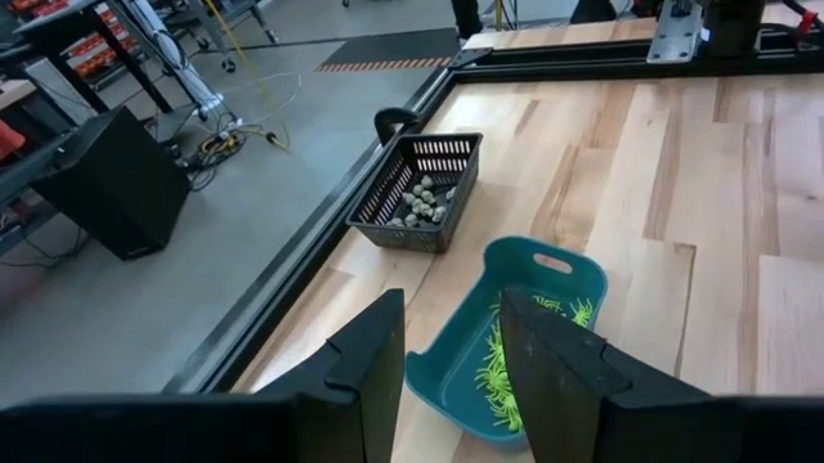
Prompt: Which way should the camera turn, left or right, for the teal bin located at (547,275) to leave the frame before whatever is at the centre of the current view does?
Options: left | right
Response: left

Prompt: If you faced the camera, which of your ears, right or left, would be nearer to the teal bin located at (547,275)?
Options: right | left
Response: left

